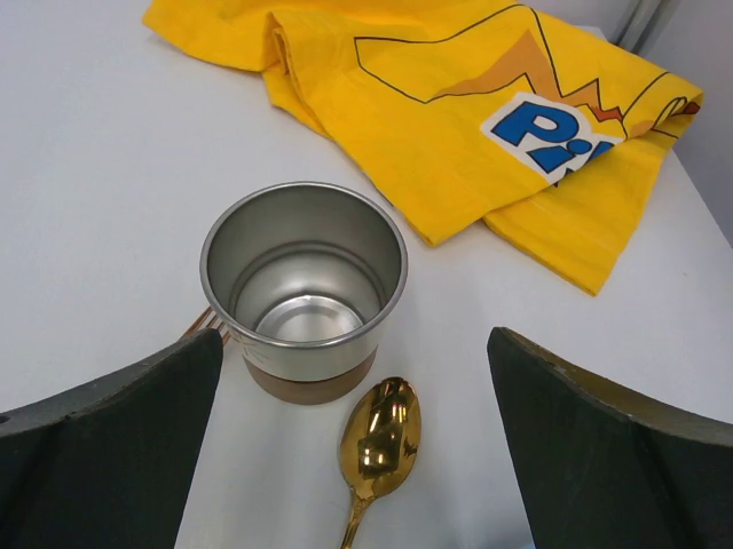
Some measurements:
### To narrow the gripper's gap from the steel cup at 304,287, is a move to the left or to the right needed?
Left.

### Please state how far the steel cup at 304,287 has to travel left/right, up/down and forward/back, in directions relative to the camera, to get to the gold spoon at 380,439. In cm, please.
3.9 centimetres right / 6.2 centimetres down / 5.5 centimetres back.

